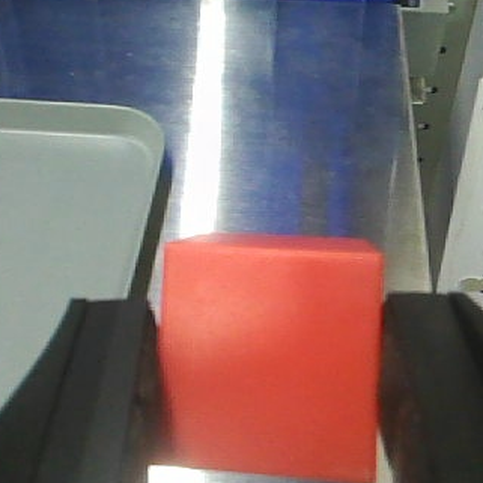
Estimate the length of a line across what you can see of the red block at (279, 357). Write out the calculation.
True size ≈ 3.2 cm
Edges: (160, 353), (380, 362)
Size in pixels = √((380 − 160)² + (362 − 353)²) = 220 px
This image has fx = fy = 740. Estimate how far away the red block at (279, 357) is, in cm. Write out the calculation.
Distance = focal length × true size ÷ size in pixels = 740 × 3.2 ÷ 220 = 10.8 cm
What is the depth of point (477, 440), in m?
0.087
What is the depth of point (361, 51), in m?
0.500
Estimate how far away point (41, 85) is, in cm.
47.3
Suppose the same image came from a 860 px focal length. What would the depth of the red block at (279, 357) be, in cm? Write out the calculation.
Distance = focal length × true size ÷ size in pixels = 860 × 3.2 ÷ 220 = 12.5 cm
